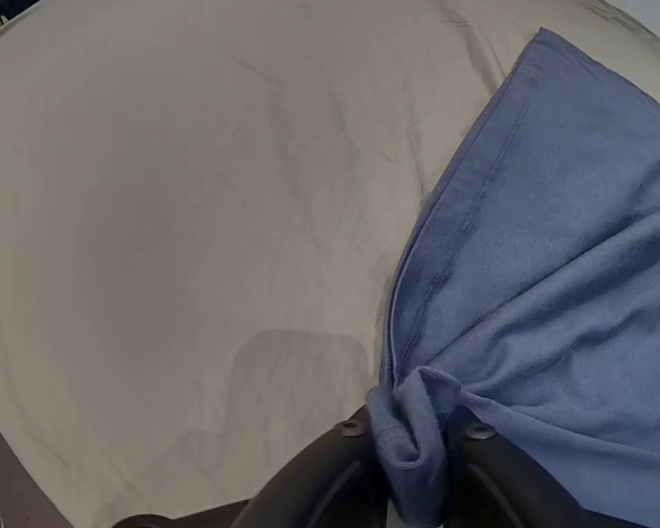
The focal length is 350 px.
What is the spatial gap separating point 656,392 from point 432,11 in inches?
15.31

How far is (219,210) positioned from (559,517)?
0.525ft

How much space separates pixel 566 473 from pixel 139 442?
159mm

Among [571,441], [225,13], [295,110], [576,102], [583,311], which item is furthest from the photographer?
[225,13]

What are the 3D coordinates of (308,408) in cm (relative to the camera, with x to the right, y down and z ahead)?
(-0.9, 5.0, 11.7)

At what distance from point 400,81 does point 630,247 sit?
7.11 inches

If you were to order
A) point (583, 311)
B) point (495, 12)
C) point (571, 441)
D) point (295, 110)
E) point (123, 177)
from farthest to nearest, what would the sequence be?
point (495, 12), point (295, 110), point (123, 177), point (583, 311), point (571, 441)

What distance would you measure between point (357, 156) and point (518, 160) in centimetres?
9.7

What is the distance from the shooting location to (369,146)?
0.584ft

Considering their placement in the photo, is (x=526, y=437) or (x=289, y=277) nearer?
(x=526, y=437)

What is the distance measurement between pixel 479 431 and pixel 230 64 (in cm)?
25.4

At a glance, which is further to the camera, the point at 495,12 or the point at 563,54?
the point at 495,12

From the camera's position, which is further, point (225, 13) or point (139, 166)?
point (225, 13)

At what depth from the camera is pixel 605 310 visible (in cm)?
12.7

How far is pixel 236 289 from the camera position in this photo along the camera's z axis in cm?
13.8

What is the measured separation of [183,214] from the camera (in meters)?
0.154

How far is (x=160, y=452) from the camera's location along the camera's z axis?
0.108m

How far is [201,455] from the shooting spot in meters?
0.108

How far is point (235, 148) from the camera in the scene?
6.89 inches

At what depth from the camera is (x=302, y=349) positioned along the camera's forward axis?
128 millimetres

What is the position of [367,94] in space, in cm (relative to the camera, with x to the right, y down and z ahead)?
(1.9, -10.5, 20.2)

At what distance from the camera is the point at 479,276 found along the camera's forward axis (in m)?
0.142

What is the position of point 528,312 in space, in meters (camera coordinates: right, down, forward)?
(0.081, 0.021, 0.128)
